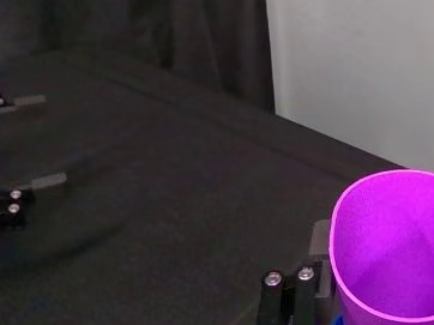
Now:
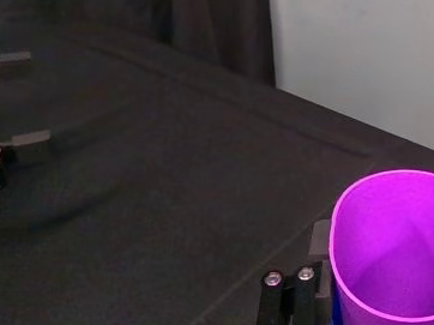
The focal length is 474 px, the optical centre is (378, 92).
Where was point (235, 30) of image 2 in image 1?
[235, 51]
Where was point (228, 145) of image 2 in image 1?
[231, 174]
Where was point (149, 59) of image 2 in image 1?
[152, 86]
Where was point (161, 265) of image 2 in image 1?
[169, 297]
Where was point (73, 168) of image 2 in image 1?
[83, 199]
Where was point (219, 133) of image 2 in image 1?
[222, 162]
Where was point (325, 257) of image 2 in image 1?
on the gripper
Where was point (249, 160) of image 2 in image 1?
[252, 189]
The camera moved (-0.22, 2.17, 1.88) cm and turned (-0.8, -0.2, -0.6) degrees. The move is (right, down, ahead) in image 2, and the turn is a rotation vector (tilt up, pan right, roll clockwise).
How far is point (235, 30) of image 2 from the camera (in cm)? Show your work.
In image 1: (235, 51)
Lens distortion: small
With the camera's turn undone = (235, 51) rotated by (0.8, 0.2, 0.6) degrees = (237, 43)
Parallax in y = 43 - 30 = 13 px
Pixels from centre = 43 - 92 = -49 px
Depth = (focal length * move down - pixels from centre * move ahead) / parallax = (474 * 2.17 - (-49) * 1.88) / 13 = (1028.58 - (-92.12)) / 13 = 1120.7 / 13 = 86.2 cm
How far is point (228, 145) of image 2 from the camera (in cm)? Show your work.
In image 1: (231, 174)
Lens distortion: small
With the camera's turn undone = (231, 174) rotated by (0.8, 0.2, 0.6) degrees = (232, 166)
Parallax in y = 166 - 145 = 21 px
Pixels from centre = 166 - 92 = 74 px
Depth = (focal length * move down - pixels from centre * move ahead) / parallax = (474 * 2.17 - 74 * 1.88) / 21 = (1028.58 - 139.12) / 21 = 889.46 / 21 = 42.4 cm
